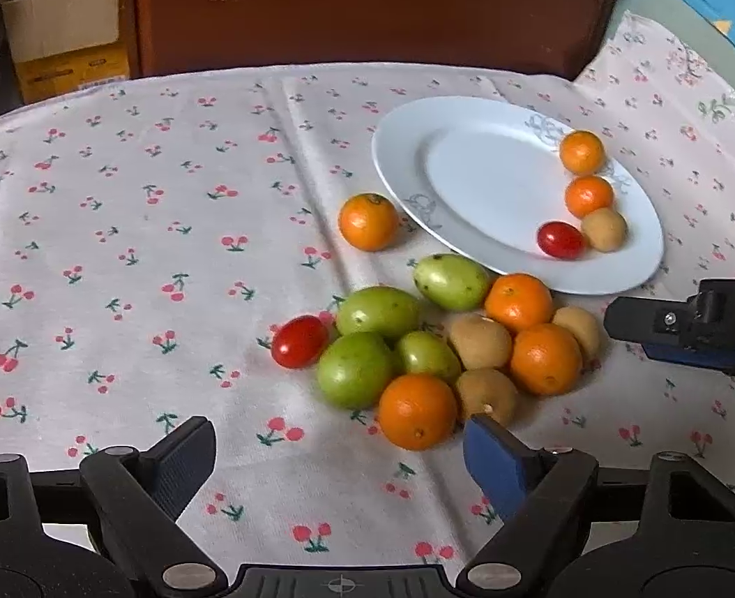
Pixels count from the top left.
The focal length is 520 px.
Which of these is closer to the viewer: the point at (113, 45) or the point at (510, 491)? Answer: The point at (510, 491)
Say which is more distant from the camera: the point at (611, 454) or the point at (73, 202). Answer: The point at (73, 202)
Tell me the distance between the camera and the point at (41, 461). Answer: ~0.168 m
How far away does the point at (342, 540) sit from the point where this was shot? Answer: ~0.173 m
Give me the range from the camera to the point at (507, 298). Answer: ~0.238 m
Tell me how far it is between the point at (611, 454) and the point at (113, 45). Answer: ~0.554 m
how far is the point at (342, 540) from the point at (507, 298) in real life Answer: ~0.132 m
